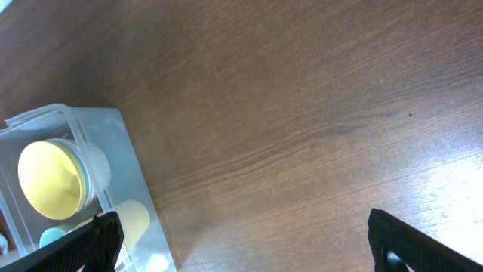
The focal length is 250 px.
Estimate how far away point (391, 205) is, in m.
0.30
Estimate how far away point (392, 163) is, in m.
0.29
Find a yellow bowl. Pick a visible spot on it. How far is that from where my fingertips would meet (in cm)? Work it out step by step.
Where the fingertips would meet: at (238, 225), depth: about 9.5 cm
Yellow bowl: at (50, 178), depth: about 35.8 cm
Ahead = object depth - fingertip depth = 35.8 - 9.5 = 26.3 cm
Right of the fingertips: about -27.8 cm
Down from the fingertips: about 3.0 cm
Total distance = sqrt(ahead^2 + right^2 + down^2) = sqrt(26.3^2 + (-27.8)^2 + 3.0^2) = 38.4 cm
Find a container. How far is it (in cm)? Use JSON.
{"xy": [87, 128], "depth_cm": 30.9}
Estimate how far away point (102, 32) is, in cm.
37.1
